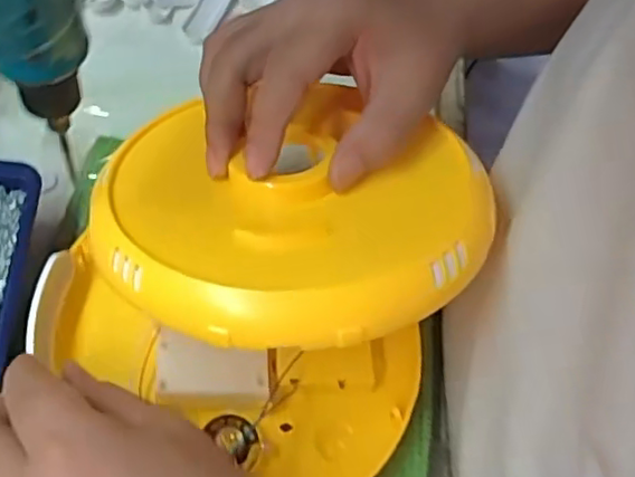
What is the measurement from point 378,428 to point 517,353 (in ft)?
0.246

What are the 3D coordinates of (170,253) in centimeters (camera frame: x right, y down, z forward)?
(-5.9, 0.5, 26.9)

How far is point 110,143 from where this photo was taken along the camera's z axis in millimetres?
430

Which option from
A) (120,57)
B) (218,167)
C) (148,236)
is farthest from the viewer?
(120,57)

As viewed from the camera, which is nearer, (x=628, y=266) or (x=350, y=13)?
(x=628, y=266)

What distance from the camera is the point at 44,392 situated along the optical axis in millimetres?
242

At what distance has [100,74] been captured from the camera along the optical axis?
473mm

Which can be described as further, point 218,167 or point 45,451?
point 218,167

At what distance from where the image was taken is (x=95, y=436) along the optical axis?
0.230m

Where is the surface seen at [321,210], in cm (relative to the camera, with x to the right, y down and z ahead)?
(0.1, -1.3, 29.2)

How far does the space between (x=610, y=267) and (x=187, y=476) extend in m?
0.164

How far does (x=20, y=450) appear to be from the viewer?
0.234m

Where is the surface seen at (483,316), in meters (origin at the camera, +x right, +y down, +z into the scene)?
(0.075, 0.035, 0.328)

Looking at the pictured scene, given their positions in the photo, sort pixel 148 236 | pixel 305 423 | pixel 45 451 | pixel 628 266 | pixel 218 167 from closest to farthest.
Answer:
pixel 45 451, pixel 628 266, pixel 148 236, pixel 218 167, pixel 305 423

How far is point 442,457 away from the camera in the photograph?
1.204 ft

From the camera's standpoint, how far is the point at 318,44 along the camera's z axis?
0.924 ft

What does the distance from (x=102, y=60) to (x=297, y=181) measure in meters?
0.259

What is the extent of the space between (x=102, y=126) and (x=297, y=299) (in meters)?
0.264

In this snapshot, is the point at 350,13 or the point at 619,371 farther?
the point at 350,13

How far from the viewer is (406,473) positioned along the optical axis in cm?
34.9

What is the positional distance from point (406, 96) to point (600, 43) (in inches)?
3.22

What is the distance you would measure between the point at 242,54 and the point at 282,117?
4.2cm

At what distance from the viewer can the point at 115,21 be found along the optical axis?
494 millimetres
